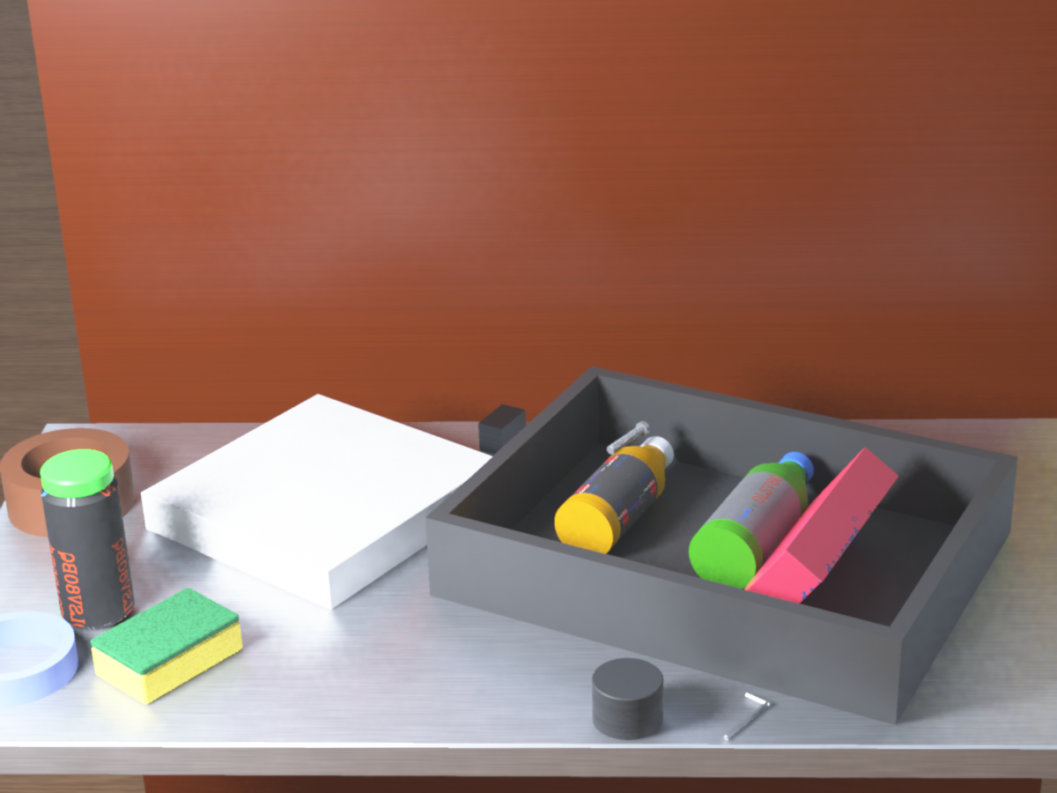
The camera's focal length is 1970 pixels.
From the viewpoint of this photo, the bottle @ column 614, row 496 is 1.66 m away.
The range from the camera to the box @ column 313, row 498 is 1.70 m.
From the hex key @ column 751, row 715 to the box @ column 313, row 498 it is 0.45 m.
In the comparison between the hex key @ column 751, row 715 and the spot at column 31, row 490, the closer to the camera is the hex key @ column 751, row 715.
